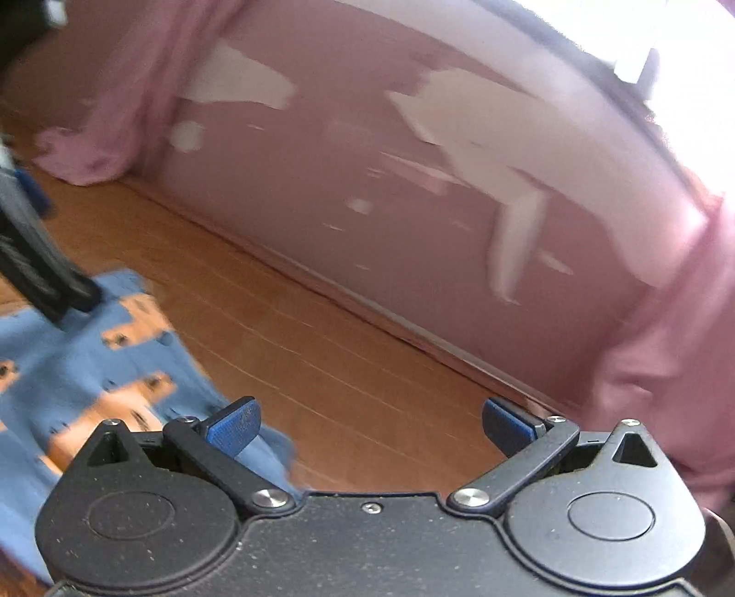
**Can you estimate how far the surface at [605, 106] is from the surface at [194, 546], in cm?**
75.8 centimetres

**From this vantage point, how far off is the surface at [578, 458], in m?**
0.080 metres

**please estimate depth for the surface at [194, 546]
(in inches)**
1.6 inches

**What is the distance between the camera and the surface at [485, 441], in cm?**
39.2 centimetres

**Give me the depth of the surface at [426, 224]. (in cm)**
55.1 centimetres

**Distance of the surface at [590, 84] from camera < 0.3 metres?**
no

